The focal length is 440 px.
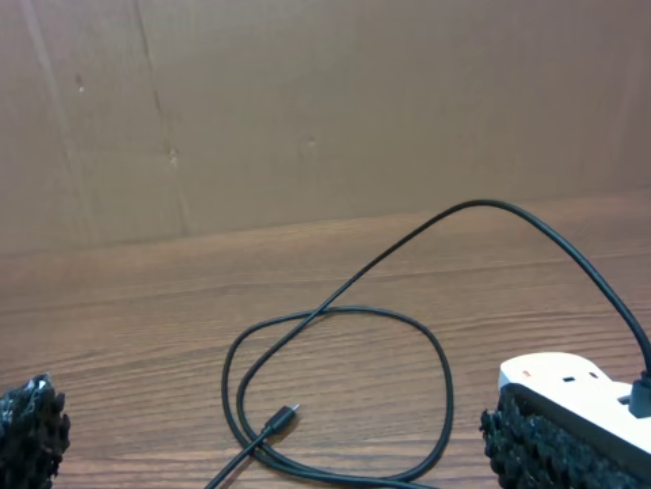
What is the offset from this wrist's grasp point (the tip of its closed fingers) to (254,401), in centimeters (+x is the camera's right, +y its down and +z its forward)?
(-4.7, 8.8, 24.5)

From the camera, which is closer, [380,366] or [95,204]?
[380,366]

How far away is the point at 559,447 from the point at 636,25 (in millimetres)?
659

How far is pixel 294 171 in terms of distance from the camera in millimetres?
610

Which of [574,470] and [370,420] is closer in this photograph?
[574,470]

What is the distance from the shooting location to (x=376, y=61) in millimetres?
558

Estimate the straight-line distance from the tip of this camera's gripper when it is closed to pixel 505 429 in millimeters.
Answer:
47

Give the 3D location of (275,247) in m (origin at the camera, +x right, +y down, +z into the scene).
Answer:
(-0.066, 0.004, 0.576)

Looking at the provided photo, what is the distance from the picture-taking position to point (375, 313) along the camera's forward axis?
43.4cm

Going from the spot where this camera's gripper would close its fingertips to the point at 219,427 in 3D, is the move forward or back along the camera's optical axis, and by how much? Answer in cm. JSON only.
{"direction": "forward", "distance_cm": 22.6}

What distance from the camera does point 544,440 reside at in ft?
0.267

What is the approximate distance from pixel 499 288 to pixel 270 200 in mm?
322

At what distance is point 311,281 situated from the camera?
49.5cm

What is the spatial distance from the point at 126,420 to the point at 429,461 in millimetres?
225

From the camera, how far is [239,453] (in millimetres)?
299

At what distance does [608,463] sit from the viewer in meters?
0.068

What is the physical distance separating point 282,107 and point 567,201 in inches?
16.03

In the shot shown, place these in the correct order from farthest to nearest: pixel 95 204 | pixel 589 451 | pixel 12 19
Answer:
pixel 95 204 → pixel 12 19 → pixel 589 451

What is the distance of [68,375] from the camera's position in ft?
1.243

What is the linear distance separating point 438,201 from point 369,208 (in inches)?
3.85

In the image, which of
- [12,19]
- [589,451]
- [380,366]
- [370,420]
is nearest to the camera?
[589,451]

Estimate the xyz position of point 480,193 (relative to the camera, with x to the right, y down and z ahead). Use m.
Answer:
(0.216, -0.072, 0.640)

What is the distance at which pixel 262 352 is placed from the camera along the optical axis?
39.2 centimetres

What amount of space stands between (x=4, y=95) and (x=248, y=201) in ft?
1.158

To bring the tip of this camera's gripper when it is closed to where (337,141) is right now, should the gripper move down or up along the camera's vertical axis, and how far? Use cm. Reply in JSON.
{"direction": "up", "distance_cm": 17.2}

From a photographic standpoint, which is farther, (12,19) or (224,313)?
(12,19)

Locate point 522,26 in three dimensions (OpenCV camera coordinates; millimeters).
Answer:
(237, -264, 553)
